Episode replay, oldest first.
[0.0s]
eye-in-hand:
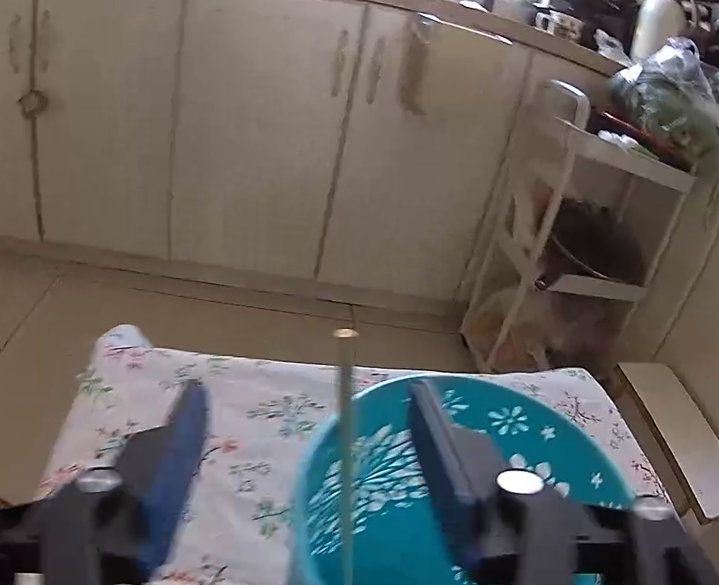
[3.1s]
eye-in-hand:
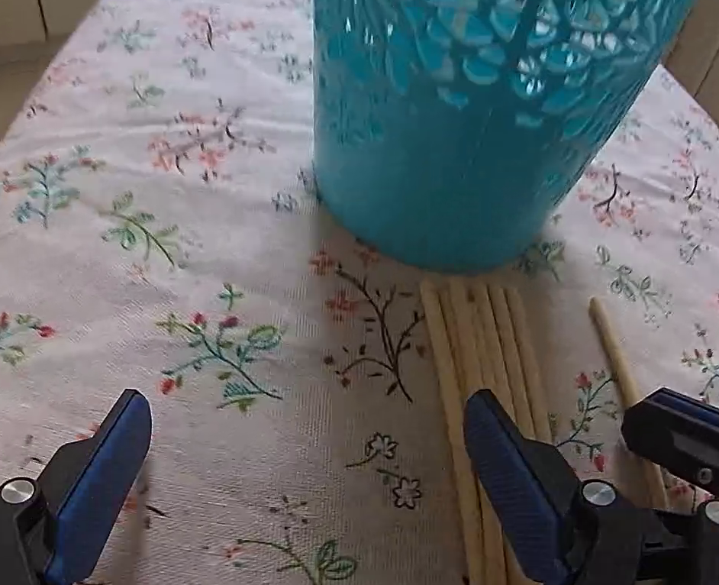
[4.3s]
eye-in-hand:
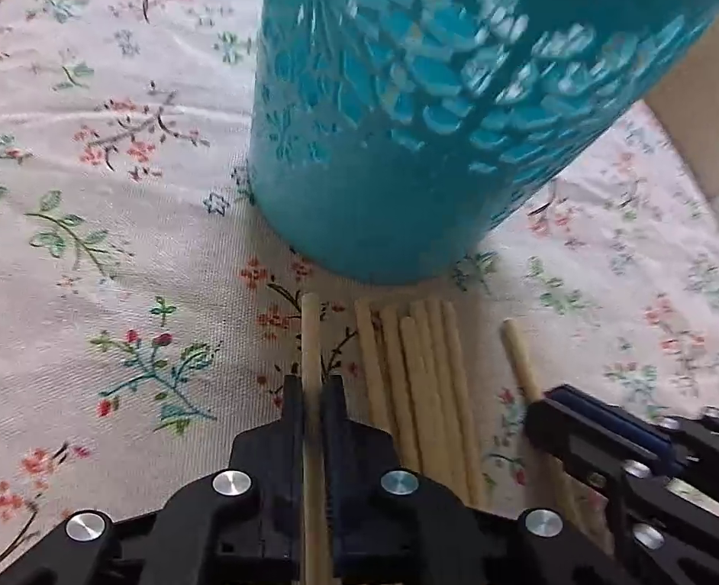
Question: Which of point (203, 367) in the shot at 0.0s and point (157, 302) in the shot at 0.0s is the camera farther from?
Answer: point (157, 302) in the shot at 0.0s

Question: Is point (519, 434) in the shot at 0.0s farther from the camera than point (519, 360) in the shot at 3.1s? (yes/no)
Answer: yes

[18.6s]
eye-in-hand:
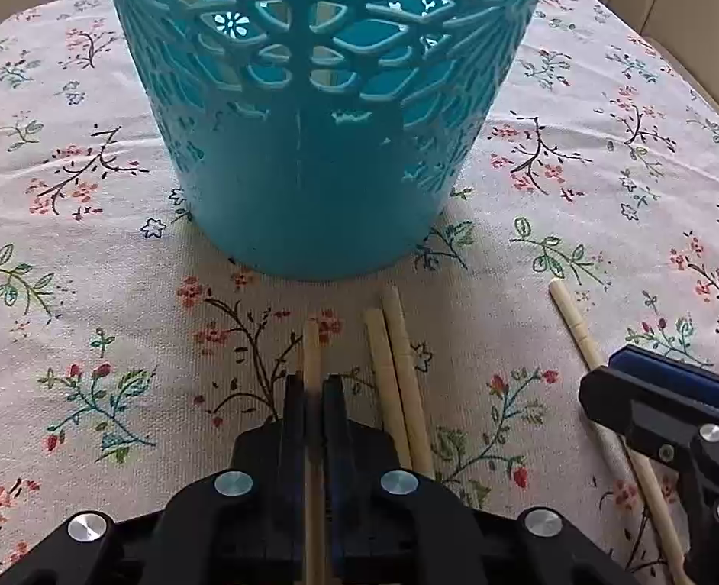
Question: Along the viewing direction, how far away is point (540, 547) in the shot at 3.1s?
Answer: 72 mm

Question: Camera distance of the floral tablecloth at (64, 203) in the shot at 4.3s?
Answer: 143 mm

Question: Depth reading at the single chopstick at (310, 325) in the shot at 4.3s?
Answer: 148 mm

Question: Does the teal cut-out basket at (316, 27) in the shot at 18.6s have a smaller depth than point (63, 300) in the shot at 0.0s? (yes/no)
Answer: yes

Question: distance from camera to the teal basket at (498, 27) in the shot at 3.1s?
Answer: 87 mm

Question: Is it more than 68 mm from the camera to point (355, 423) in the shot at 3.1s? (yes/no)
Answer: yes

